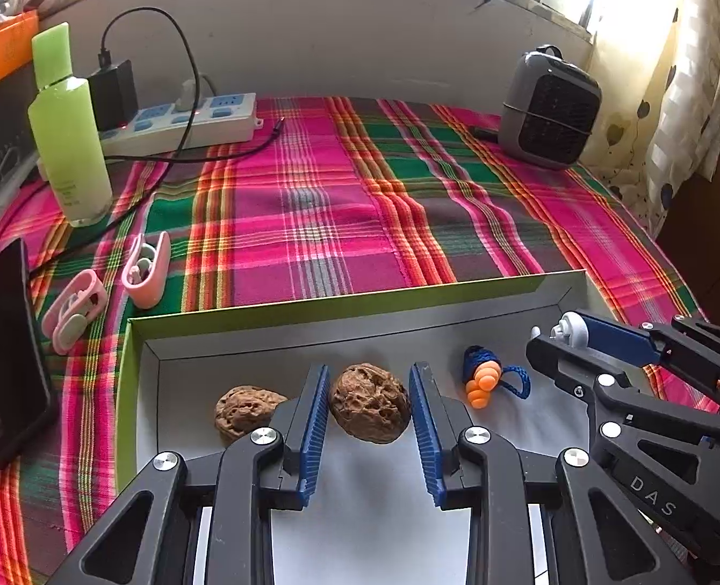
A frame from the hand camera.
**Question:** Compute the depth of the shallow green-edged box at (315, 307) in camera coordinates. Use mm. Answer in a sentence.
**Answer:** The distance between the lens and the shallow green-edged box at (315, 307) is 134 mm.

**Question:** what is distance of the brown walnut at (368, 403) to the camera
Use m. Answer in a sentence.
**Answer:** From the viewpoint of this photo, the brown walnut at (368, 403) is 0.101 m away.

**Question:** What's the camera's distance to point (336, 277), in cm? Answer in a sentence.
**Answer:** The distance between the lens and point (336, 277) is 18.3 cm.

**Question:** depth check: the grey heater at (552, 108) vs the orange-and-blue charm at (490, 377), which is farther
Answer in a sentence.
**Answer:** Checking the grey heater at (552, 108) against the orange-and-blue charm at (490, 377), the farther from the camera turns out to be the grey heater.

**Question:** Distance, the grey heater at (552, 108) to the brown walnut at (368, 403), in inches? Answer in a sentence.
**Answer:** In the real scene, the grey heater at (552, 108) and the brown walnut at (368, 403) are separated by 13.6 in, point to point.

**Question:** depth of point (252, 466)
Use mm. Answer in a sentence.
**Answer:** The estimated depth of point (252, 466) from the camera is 67 mm.

